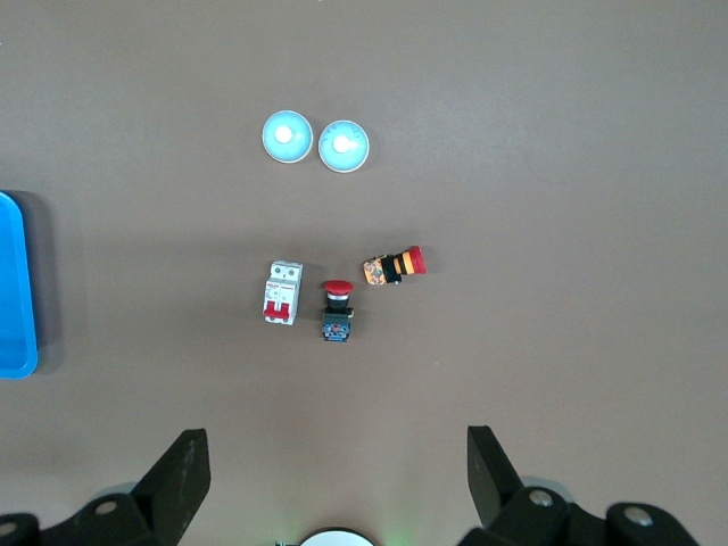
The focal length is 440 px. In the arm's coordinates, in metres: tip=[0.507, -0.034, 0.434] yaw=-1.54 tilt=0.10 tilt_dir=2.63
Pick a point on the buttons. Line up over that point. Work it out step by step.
Buttons: at (337, 311)
Going straight down, the gripper lands at: (372, 253)
Offset right in the image ≈ -0.046 m
Offset up in the image ≈ -0.073 m
Image right, in the arm's axes = (cos(yaw), sin(yaw)) = (cos(-1.54), sin(-1.54)) = (0.031, -1.000)
Image up, in the arm's axes = (-sin(yaw), cos(yaw)) = (1.000, 0.031)
Move = offset right · image right + offset up · image up = -0.046 · (0.031, -1.000) + (-0.073) · (1.000, 0.031) = (-0.074, 0.044) m
New position = tip + move = (0.507, -0.034) + (-0.074, 0.044) = (0.433, 0.010) m
Distance to move = √((-0.074)² + 0.044²) = 0.086 m
Lined up before moving (within 0.02 m)? 0.086 ≥ 0.02, so no
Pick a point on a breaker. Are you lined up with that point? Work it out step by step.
Breaker: at (283, 294)
Going straight down, the gripper lands at: (372, 253)
Offset right in the image ≈ -0.107 m
Offset up in the image ≈ -0.039 m
Image right, in the arm's axes = (cos(yaw), sin(yaw)) = (cos(-1.54), sin(-1.54)) = (0.031, -1.000)
Image up, in the arm's axes = (-sin(yaw), cos(yaw)) = (1.000, 0.031)
Move = offset right · image right + offset up · image up = -0.107 · (0.031, -1.000) + (-0.039) · (1.000, 0.031) = (-0.042, 0.106) m
New position = tip + move = (0.507, -0.034) + (-0.042, 0.106) = (0.465, 0.072) m
Distance to move = √((-0.042)² + 0.106²) = 0.114 m
Lined up (within 0.02 m)? 0.114 ≥ 0.02, so no
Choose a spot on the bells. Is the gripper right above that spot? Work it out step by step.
Bells: at (288, 137)
Going straight down, the gripper lands at: (372, 253)
Offset right in the image ≈ -0.095 m
Offset up in the image ≈ 0.148 m
Image right, in the arm's axes = (cos(yaw), sin(yaw)) = (cos(-1.54), sin(-1.54)) = (0.031, -1.000)
Image up, in the arm's axes = (-sin(yaw), cos(yaw)) = (1.000, 0.031)
Move = offset right · image right + offset up · image up = -0.095 · (0.031, -1.000) + 0.148 · (1.000, 0.031) = (0.145, 0.100) m
New position = tip + move = (0.507, -0.034) + (0.145, 0.100) = (0.652, 0.066) m
Distance to move = √(0.145² + 0.100²) = 0.176 m
Lined up (within 0.02 m)? 0.176 ≥ 0.02, so no
